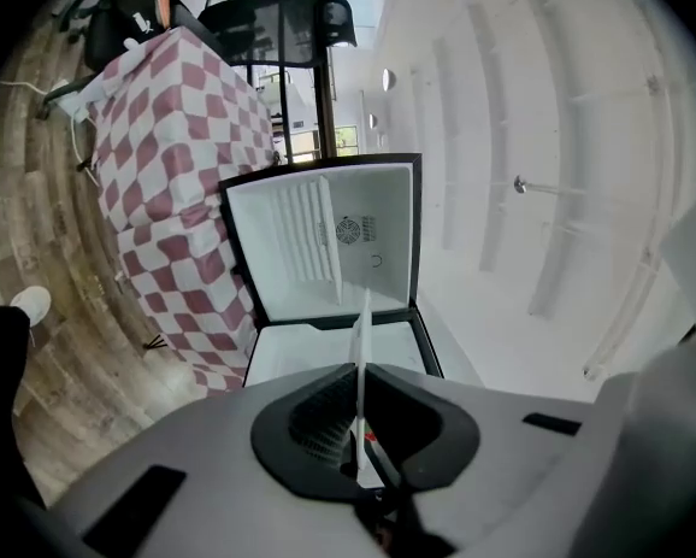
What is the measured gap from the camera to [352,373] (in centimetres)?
9.8

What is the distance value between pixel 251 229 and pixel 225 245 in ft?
0.247

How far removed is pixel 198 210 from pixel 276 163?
1.799 feet

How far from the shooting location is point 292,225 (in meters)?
0.597

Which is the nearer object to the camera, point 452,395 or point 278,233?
point 452,395

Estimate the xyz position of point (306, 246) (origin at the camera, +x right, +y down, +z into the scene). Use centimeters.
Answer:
(-14.7, -11.5, 63.3)

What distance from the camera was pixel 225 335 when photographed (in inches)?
16.15

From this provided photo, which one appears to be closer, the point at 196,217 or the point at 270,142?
the point at 196,217

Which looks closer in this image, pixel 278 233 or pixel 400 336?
pixel 400 336

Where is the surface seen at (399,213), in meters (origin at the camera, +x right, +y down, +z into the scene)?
(0.134, -0.172, 0.452)

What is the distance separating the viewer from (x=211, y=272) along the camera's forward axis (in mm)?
356

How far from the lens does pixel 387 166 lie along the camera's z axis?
34.1 cm

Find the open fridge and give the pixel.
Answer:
(325, 250)

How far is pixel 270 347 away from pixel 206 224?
1.055 ft

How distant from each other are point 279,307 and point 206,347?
251 millimetres

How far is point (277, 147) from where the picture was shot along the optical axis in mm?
750

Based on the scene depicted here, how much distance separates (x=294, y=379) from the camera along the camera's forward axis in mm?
84

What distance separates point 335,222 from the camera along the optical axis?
591 mm
